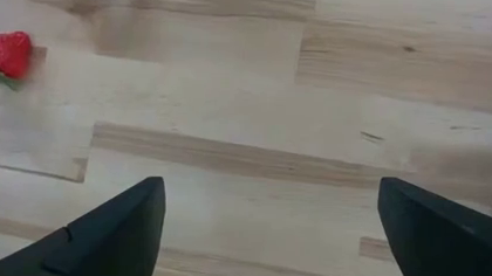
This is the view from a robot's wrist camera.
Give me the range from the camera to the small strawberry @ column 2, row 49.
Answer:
0.244 m.
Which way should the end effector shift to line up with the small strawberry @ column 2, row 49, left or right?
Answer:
Left.
